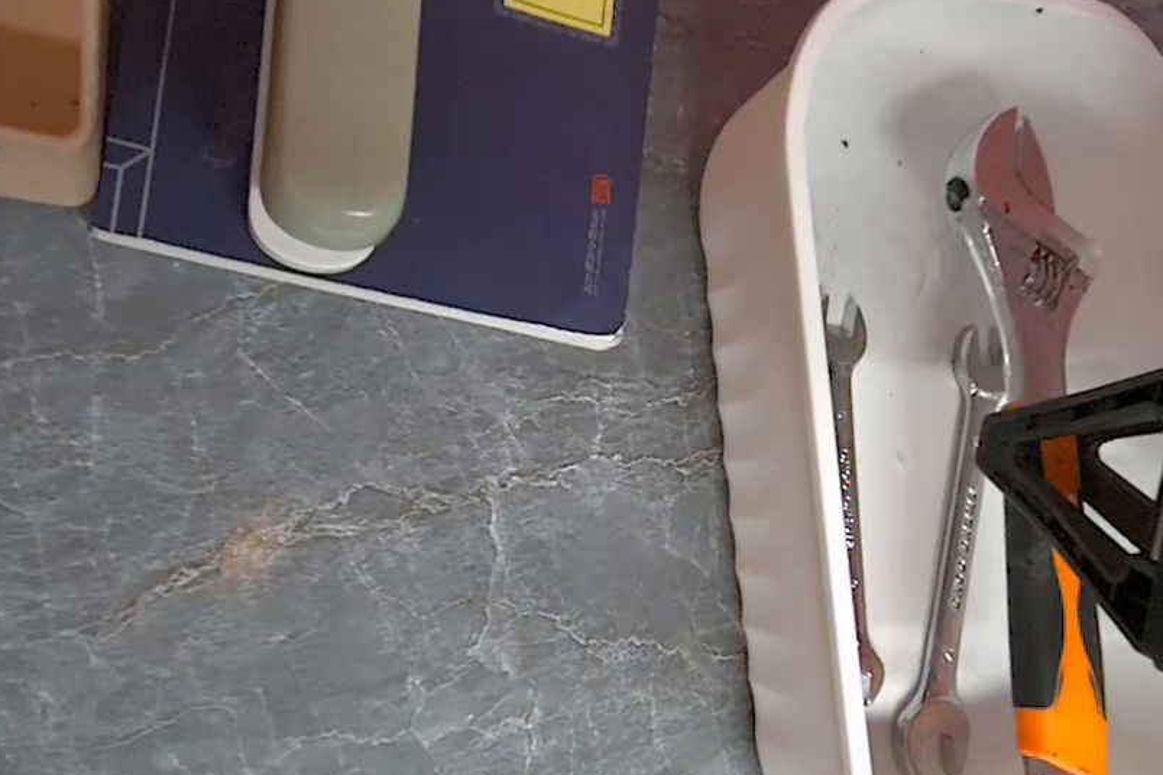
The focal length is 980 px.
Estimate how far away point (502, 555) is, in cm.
26.7
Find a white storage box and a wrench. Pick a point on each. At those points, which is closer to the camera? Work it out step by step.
White storage box: at (929, 51), depth ≈ 29.3 cm
Wrench: at (929, 726), depth ≈ 32.4 cm
Comparison: 29.3 < 32.4
Closer to the camera: white storage box
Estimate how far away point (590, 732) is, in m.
0.277
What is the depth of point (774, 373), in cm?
25.8
